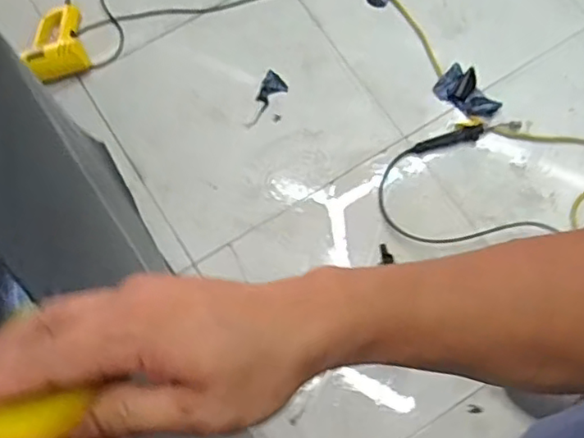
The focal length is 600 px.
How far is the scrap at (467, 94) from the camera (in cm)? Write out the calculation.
Endpoints: (445, 71), (491, 118)
True span ~ 16.4 cm
Apparent span = sqrt((491 - 445)**2 + (118 - 71)**2) = 66 px
Depth = focal length * true span / apparent span = 600 * 16.4 / 66 = 149.1 cm
